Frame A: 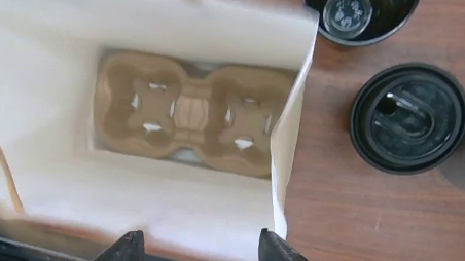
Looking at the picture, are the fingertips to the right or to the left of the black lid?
left
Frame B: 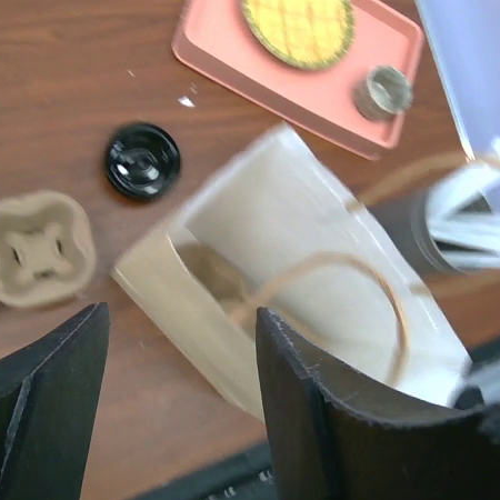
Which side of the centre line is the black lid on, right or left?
left
